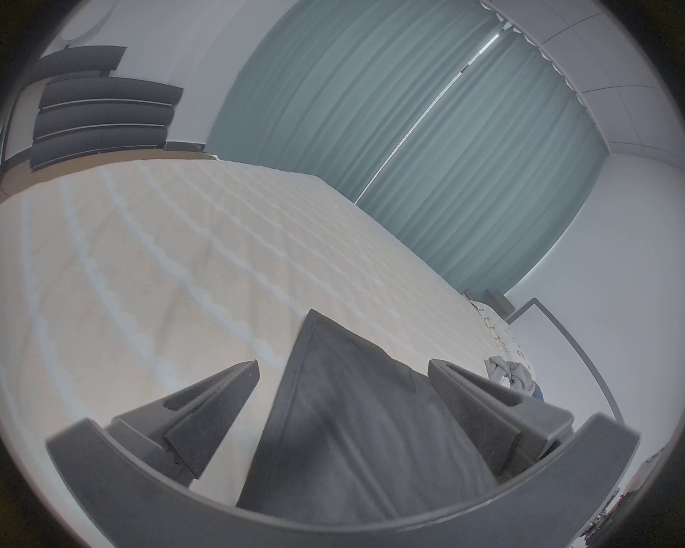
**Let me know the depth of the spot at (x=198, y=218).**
It's roughly 23.6 cm from the lens.

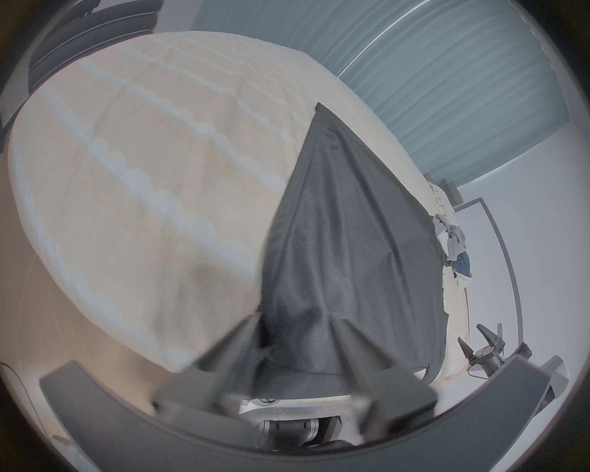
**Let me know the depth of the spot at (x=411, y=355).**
It's roughly 17.7 cm from the lens.

